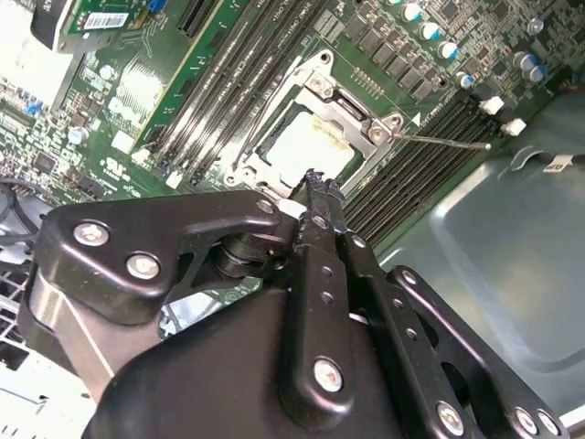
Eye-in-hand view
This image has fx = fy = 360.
### Depth reading at the point at (48, 103)? Round it. Reply in plain English.
Roughly 8 inches from the viewpoint.

### Depth reading at the point at (365, 339)? Round it. Reply in plain English.
Roughly 3 inches from the viewpoint.

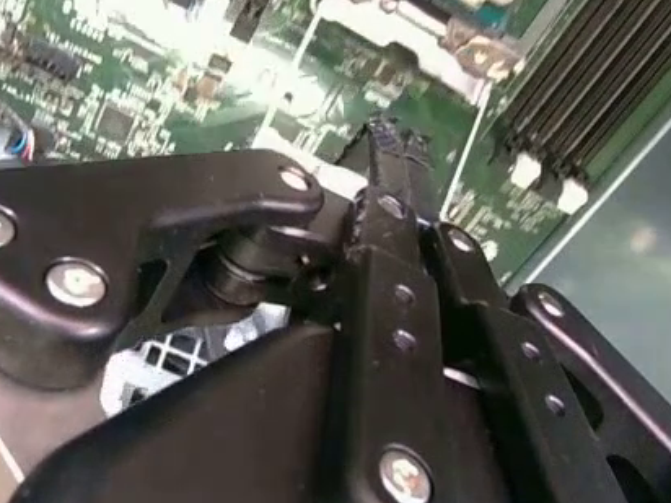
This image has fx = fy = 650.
### Depth reading at the point at (492, 166)? Round it. Reply in plain English.
Roughly 9 inches from the viewpoint.

### Depth reading at the point at (639, 347)? Round it. Reply in plain English.
Roughly 7 inches from the viewpoint.

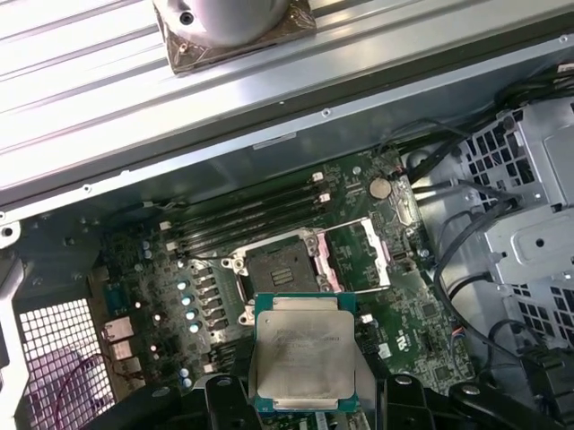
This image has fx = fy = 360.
### Depth reading at the point at (201, 344)? Round it. Reply in plain English.
Roughly 13 inches from the viewpoint.

### Depth reading at the point at (378, 132)? Round it. Reply in plain English.
Roughly 12 inches from the viewpoint.

